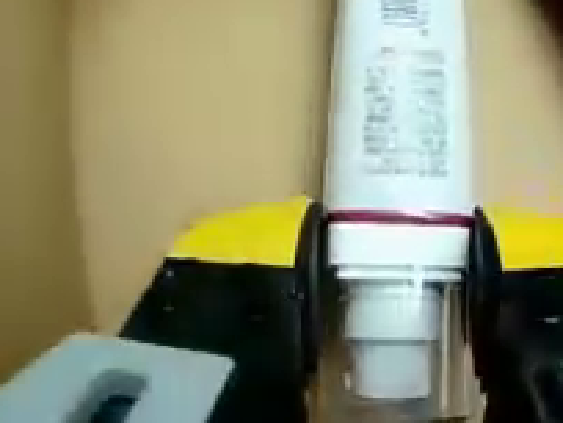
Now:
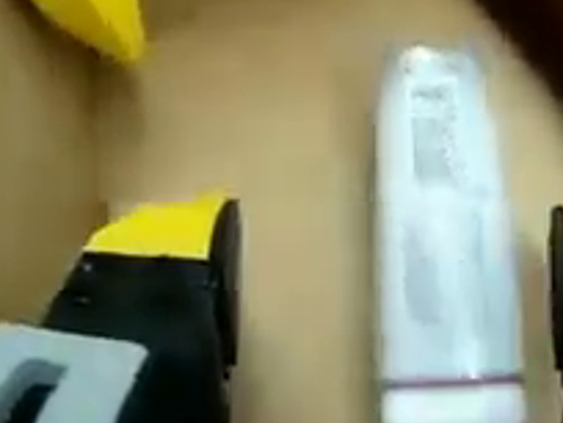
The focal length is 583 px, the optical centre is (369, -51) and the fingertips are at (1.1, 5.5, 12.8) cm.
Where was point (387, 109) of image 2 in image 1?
out of view
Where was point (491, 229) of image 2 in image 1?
[447, 80]
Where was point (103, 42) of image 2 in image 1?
out of view
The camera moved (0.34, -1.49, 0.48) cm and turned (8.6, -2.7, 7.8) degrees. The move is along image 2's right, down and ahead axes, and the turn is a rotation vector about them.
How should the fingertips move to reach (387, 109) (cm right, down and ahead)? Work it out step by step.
In image 1: out of view, so can't triangulate
Depth ≈ 13.6 cm
Right of the camera = (x - centre x) · depth / focal length = (387 - 369) · 13.6 / 583 = 0.4 cm
Down from the camera = (y - centre y) · depth / focal length = (109 - (-51)) · 13.6 / 583 = 3.7 cm
From the fingertips = (right, down, depth) - fingertips = (0.4, 3.7, 13.6) - (1.1, 5.5, 12.8) = (-0.7, -1.8, 0.8) cm
If I closed now, would that point be between the fingertips? maybe
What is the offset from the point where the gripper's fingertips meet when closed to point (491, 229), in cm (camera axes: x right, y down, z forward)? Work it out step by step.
In image 1: (447, 80)
Lens distortion: too large to triangulate
Depth ≈ 11.0 cm
Right of the camera ≈ 2.5 cm
Down from the camera ≈ 5.8 cm
From the fingertips = (right, down, depth) - fingertips = (2.5, 5.8, 11.0) - (1.1, 5.5, 12.8) = (1.4, 0.3, -1.8) cm
If I closed now, would that point be between the fingertips? yes
